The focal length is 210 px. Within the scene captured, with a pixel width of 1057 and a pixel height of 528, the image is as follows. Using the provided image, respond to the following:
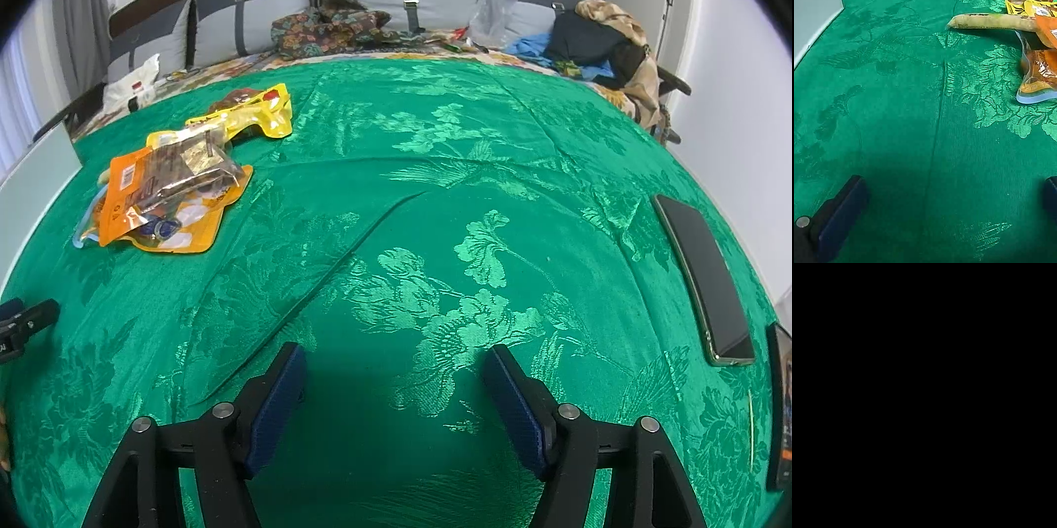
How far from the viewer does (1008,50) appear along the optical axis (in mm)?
177

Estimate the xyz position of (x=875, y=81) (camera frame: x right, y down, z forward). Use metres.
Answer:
(-0.044, -0.042, 0.171)

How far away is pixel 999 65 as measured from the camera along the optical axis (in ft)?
0.546

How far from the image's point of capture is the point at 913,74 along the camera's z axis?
17.1 cm

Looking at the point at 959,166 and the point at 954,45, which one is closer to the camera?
the point at 959,166

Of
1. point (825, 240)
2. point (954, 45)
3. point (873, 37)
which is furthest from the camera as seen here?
point (873, 37)

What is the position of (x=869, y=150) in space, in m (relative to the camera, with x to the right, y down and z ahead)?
(-0.039, 0.013, 0.136)

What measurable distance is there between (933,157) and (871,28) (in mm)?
191

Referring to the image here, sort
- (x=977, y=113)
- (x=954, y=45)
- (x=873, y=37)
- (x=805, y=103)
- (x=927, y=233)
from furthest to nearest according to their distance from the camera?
(x=873, y=37) > (x=954, y=45) > (x=805, y=103) > (x=977, y=113) > (x=927, y=233)

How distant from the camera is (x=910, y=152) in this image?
5.17 inches

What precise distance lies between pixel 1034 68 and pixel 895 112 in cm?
11.1

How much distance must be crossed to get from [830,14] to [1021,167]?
323 mm

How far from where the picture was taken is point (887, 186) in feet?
0.396

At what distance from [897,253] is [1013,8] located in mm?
297

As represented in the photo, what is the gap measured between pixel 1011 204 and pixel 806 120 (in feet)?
0.551

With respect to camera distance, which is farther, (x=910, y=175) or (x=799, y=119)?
(x=799, y=119)

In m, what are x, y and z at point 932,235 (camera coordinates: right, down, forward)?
(0.002, 0.057, 0.102)

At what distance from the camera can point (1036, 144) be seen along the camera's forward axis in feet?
0.399

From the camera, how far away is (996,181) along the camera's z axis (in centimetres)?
11.4

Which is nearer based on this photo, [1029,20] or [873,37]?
[1029,20]

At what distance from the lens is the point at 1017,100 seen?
0.469 feet

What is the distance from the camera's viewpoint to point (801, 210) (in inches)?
4.55

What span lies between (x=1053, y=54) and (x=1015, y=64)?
3.7cm
